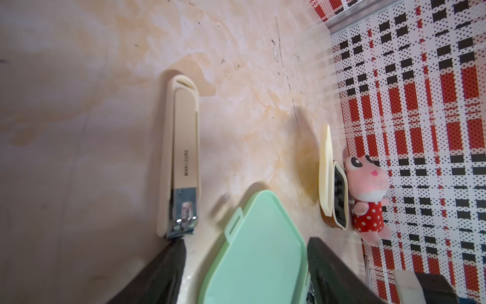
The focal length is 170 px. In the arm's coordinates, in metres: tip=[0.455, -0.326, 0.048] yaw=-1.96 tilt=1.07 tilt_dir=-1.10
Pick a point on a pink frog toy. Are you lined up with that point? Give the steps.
Pink frog toy: at (368, 183)
Where the gripper would land, going straight down: (212, 239)
Gap right in the image ≈ 0.422 m
Gap up in the image ≈ 0.056 m
Image right, in the arm's axes = (cos(yaw), sin(yaw)) = (cos(-1.96), sin(-1.96)) = (-0.379, -0.925)
Image up, in the arm's axes = (-sin(yaw), cos(yaw)) = (0.925, -0.379)
Move = gap right * image right + gap up * image up = 0.422 * (-0.379, -0.925) + 0.056 * (0.925, -0.379) = (-0.108, -0.412) m
New position = tip + move = (0.455, -0.326) + (-0.108, -0.412) = (0.347, -0.738) m
Length of the move = sqrt((-0.108)^2 + (-0.412)^2) = 0.426 m
Lined up (within 0.02 m)? 0.426 >= 0.02, so no
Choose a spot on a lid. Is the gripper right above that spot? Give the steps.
Lid: at (257, 271)
Where the gripper would land, going straight down: (212, 239)
Gap right in the image ≈ 0.052 m
Gap up in the image ≈ -0.031 m
Image right, in the arm's axes = (cos(yaw), sin(yaw)) = (cos(-1.96), sin(-1.96)) = (-0.379, -0.925)
Image up, in the arm's axes = (-sin(yaw), cos(yaw)) = (0.925, -0.379)
Move = gap right * image right + gap up * image up = 0.052 * (-0.379, -0.925) + (-0.031) * (0.925, -0.379) = (-0.048, -0.036) m
New position = tip + move = (0.455, -0.326) + (-0.048, -0.036) = (0.407, -0.362) m
Length of the move = sqrt((-0.048)^2 + (-0.036)^2) = 0.060 m
Lined up (within 0.02 m)? 0.060 >= 0.02, so no
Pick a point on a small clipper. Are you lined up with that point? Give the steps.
Small clipper: at (179, 166)
Where the gripper would land, going straight down: (212, 239)
Gap right in the image ≈ -0.032 m
Gap up in the image ≈ 0.041 m
Image right, in the arm's axes = (cos(yaw), sin(yaw)) = (cos(-1.96), sin(-1.96)) = (-0.379, -0.925)
Image up, in the arm's axes = (-sin(yaw), cos(yaw)) = (0.925, -0.379)
Move = gap right * image right + gap up * image up = -0.032 * (-0.379, -0.925) + 0.041 * (0.925, -0.379) = (0.050, 0.014) m
New position = tip + move = (0.455, -0.326) + (0.050, 0.014) = (0.505, -0.312) m
Length of the move = sqrt(0.050^2 + 0.014^2) = 0.052 m
Lined up (within 0.02 m)? 0.052 >= 0.02, so no
